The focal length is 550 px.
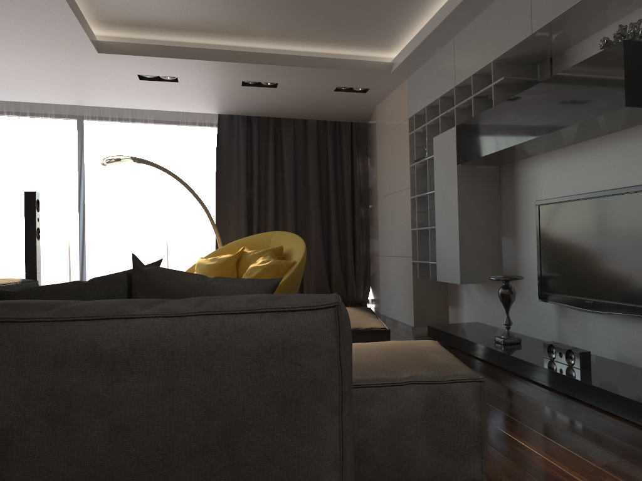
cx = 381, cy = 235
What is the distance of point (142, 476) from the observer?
1362 millimetres

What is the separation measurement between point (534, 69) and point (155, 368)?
341 cm

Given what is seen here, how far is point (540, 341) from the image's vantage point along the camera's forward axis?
12.9 feet

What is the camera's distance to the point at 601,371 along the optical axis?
9.84ft

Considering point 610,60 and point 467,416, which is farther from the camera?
point 610,60

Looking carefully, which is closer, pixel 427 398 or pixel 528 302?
pixel 427 398

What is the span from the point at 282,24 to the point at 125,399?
388 cm

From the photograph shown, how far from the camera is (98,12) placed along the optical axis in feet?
14.1

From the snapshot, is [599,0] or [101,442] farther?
[599,0]

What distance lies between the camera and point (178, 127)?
7.14 m

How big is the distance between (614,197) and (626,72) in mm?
726

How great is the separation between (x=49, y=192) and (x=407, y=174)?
430cm

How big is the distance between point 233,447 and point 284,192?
6.02 m

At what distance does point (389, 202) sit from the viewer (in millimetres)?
6231

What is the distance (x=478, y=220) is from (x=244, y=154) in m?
3.69

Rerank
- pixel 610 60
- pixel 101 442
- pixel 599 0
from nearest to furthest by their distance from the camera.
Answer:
pixel 101 442, pixel 610 60, pixel 599 0

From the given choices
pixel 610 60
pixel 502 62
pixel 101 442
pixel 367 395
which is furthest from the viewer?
pixel 502 62

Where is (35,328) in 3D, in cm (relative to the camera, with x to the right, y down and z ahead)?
(-88, 24, 140)

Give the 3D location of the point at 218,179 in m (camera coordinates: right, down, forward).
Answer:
(-2.05, -0.70, 6.93)

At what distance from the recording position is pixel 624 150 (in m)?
3.16

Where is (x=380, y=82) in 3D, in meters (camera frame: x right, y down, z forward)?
(-0.01, -1.57, 5.68)

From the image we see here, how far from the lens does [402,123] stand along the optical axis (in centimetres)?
574

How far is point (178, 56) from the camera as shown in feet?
15.8
